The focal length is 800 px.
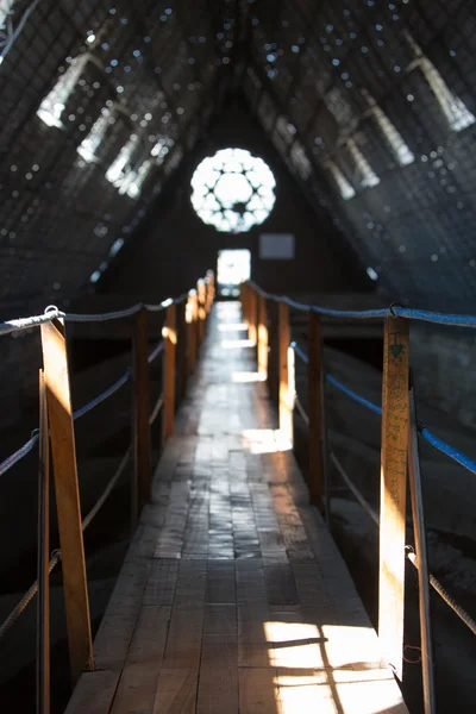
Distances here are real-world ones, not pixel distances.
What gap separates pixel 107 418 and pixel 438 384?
11.1 m

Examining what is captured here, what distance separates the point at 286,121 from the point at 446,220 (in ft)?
23.9

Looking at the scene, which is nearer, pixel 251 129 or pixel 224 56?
pixel 224 56

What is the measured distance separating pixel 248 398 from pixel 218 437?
6.10 ft

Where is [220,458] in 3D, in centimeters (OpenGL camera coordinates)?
(-12, -73, -567)

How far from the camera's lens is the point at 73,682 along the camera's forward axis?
262 centimetres

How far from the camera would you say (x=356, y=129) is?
14328mm

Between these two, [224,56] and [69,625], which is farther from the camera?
[224,56]

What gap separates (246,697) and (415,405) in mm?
1044

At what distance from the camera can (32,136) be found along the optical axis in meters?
10.1

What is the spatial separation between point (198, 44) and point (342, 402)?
8.90 metres

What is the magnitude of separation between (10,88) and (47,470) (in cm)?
725

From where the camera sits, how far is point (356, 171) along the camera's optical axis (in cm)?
1620

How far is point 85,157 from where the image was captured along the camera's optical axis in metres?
13.1

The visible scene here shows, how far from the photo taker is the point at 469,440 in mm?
10922

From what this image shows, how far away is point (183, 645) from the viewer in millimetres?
2789

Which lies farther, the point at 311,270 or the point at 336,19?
the point at 311,270

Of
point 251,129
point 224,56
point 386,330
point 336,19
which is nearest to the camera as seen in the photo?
point 386,330

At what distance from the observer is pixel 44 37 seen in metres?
8.37

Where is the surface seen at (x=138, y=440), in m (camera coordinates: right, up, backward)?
(-0.58, -0.49, -4.60)

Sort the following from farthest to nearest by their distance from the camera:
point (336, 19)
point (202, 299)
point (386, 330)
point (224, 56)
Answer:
1. point (224, 56)
2. point (202, 299)
3. point (336, 19)
4. point (386, 330)

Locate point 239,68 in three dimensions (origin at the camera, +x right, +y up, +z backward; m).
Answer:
(0.05, 7.34, -20.23)

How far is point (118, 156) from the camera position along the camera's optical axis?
50.6 ft
